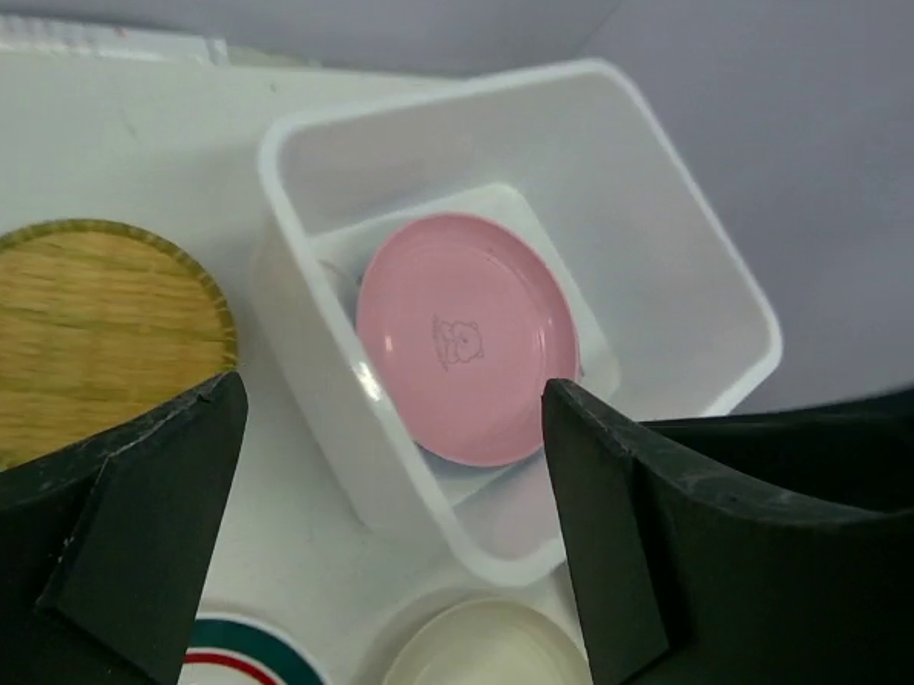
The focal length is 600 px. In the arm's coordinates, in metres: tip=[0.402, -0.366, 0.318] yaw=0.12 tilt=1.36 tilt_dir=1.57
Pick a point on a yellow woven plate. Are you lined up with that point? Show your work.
Yellow woven plate: pixel (78, 333)
Spot straight below the gripper: (188, 521)
Error right in the picture ~ -0.087 m
Error up in the picture ~ 0.109 m
Picture right, in the arm's axes = (cos(yaw), sin(yaw)) = (cos(0.12), sin(0.12)) = (0.993, 0.120)
Picture up, in the arm's axes = (-sin(yaw), cos(yaw)) = (-0.120, 0.993)
Move = error right * picture right + error up * picture up = -0.087 * (0.993, 0.120) + 0.109 * (-0.120, 0.993) = (-0.099, 0.098) m
Goal = tip + move = (0.402, -0.366) + (-0.099, 0.098) = (0.303, -0.268) m
Length of the move = sqrt((-0.099)**2 + 0.098**2) = 0.139 m
Lined up (within 0.02 m)? 0.139 >= 0.02, so no
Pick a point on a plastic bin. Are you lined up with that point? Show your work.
Plastic bin: pixel (700, 256)
Spot straight below the gripper: (188, 521)
Error right in the picture ~ 0.336 m
Error up in the picture ~ 0.207 m
Picture right, in the arm's axes = (cos(yaw), sin(yaw)) = (cos(0.12), sin(0.12)) = (0.993, 0.120)
Picture up, in the arm's axes = (-sin(yaw), cos(yaw)) = (-0.120, 0.993)
Move = error right * picture right + error up * picture up = 0.336 * (0.993, 0.120) + 0.207 * (-0.120, 0.993) = (0.309, 0.246) m
Goal = tip + move = (0.402, -0.366) + (0.309, 0.246) = (0.711, -0.120) m
Length of the move = sqrt(0.309**2 + 0.246**2) = 0.395 m
Lined up (within 0.02 m)? 0.395 >= 0.02, so no
